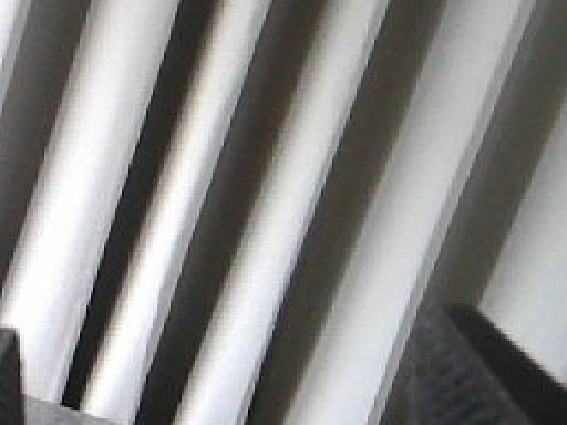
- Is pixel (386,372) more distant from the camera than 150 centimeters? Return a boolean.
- false
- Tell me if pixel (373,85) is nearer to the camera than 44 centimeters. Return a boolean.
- false
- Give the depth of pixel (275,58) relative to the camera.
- 73.5 centimeters
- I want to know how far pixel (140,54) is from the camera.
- 71.8 centimeters
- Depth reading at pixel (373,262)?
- 76.8 centimeters
